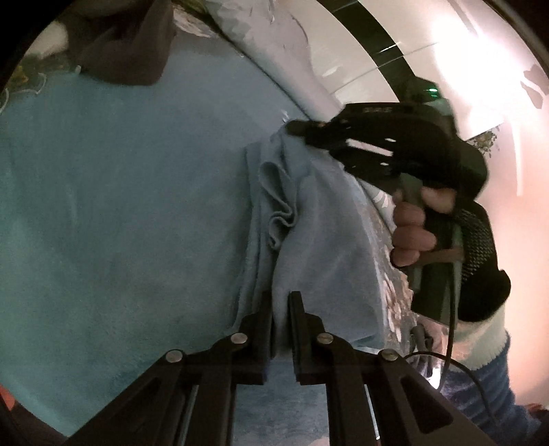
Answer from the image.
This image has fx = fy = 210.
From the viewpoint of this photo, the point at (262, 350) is 7.6 centimeters away.
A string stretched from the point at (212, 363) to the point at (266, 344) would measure 2.4 centimeters.
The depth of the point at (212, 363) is 6.6 centimeters.
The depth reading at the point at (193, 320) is 11.1 centimeters.
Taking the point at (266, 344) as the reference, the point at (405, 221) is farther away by 5.4 centimeters.
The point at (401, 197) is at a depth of 14.1 centimeters.
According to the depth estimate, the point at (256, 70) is 40.7 centimeters from the camera.
